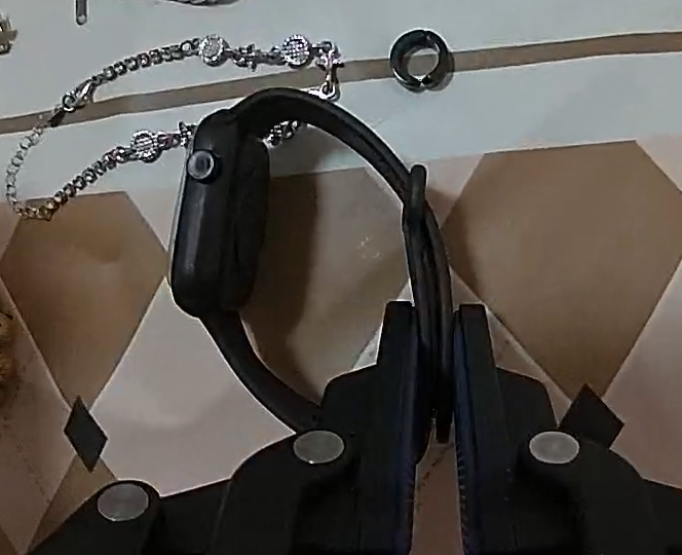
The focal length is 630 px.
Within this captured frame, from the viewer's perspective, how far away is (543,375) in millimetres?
126

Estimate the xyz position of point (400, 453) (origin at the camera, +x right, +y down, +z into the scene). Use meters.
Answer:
(0.007, 0.023, 0.080)

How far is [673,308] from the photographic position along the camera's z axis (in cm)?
12.0

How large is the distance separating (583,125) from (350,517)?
0.10 m

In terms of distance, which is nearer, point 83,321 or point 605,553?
point 605,553

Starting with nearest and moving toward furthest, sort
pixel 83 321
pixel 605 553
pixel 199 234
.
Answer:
pixel 605 553
pixel 199 234
pixel 83 321

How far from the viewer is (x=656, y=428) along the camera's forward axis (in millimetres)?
120

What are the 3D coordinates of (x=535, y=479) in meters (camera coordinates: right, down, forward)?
(0.022, 0.025, 0.071)

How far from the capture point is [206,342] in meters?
0.14

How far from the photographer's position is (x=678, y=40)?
12.1cm

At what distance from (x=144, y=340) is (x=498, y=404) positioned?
0.300ft

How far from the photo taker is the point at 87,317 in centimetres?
15.1

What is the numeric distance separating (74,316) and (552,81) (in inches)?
5.04

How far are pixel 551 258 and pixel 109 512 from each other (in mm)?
97

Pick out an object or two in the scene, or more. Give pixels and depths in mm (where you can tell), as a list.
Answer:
- thin bracelet (173, 100)
- black watch (224, 223): 118 mm

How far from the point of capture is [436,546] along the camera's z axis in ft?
0.42

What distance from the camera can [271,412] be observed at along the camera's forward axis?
130mm

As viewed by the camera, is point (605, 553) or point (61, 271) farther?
point (61, 271)
